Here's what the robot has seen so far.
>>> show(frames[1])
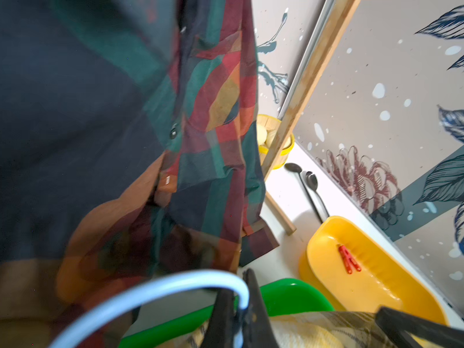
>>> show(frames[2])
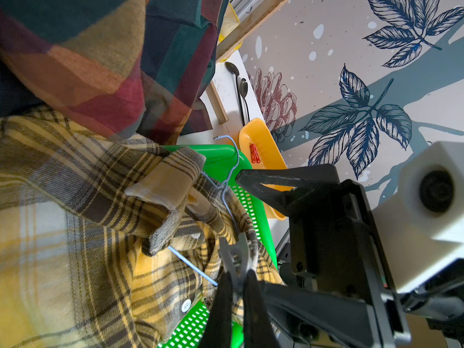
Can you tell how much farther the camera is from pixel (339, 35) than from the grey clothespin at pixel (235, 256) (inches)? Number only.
17.5

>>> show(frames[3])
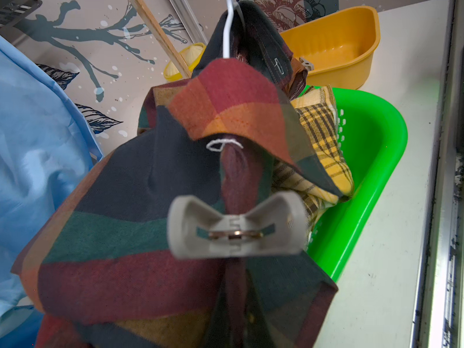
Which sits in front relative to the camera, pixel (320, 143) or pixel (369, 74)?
pixel (320, 143)

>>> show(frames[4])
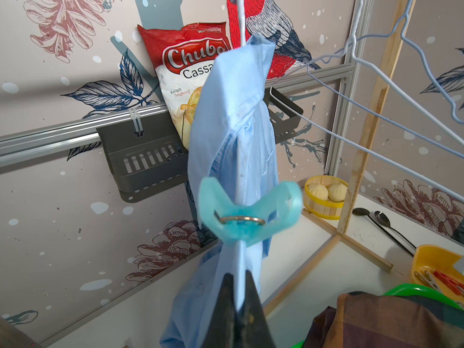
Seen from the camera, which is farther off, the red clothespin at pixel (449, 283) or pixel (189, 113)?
red clothespin at pixel (449, 283)

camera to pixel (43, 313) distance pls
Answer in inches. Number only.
18.0

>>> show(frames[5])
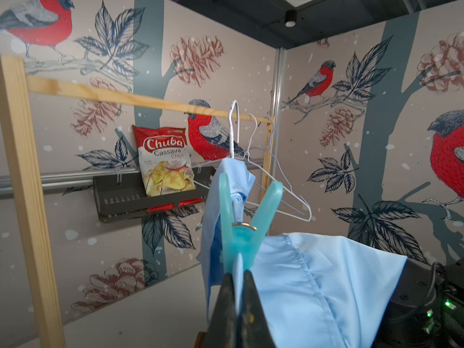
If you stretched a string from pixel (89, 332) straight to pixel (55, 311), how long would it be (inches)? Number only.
21.5

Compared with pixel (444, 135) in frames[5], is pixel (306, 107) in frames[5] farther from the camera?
Yes.

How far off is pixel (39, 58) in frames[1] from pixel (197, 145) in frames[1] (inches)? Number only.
8.7

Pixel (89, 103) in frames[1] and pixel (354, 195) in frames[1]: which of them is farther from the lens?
pixel (354, 195) in frames[1]

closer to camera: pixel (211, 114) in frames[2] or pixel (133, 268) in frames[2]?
pixel (133, 268) in frames[2]

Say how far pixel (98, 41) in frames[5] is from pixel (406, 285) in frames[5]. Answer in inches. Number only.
31.2

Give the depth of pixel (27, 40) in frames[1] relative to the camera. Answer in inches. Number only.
2.6

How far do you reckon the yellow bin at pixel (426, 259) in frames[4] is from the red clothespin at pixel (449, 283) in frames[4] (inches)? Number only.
2.2

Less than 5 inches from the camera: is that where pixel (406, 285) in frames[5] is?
No.

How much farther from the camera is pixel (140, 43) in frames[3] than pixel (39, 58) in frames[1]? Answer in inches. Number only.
23.4

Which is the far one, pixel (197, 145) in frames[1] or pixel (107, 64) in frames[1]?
pixel (197, 145) in frames[1]

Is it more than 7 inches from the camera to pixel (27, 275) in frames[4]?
Yes.

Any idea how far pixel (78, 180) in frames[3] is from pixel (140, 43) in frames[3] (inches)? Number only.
20.4

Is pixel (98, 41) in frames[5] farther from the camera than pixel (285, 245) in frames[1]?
Yes.

